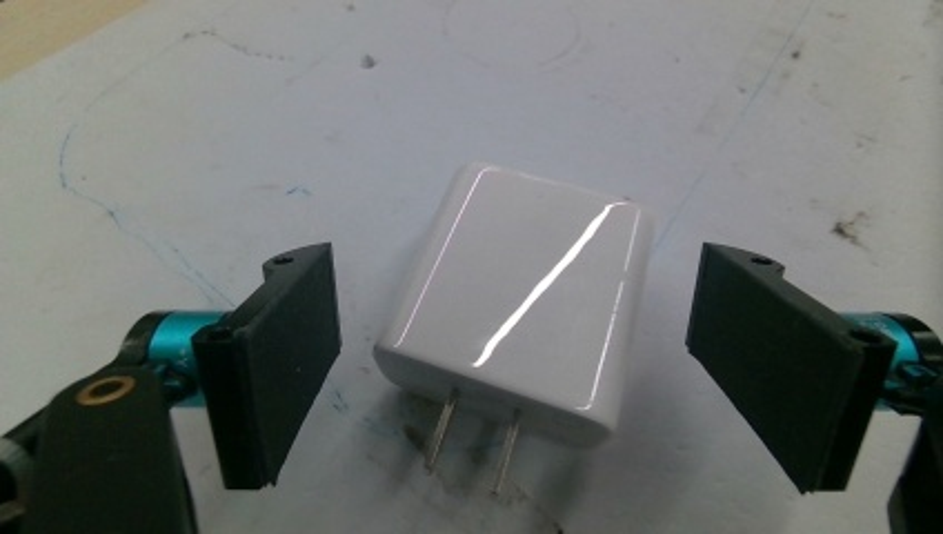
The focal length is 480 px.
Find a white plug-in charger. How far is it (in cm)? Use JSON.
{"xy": [505, 339], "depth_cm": 9.4}
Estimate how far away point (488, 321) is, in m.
0.096
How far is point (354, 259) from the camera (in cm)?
12.7
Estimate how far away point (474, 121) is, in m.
0.153
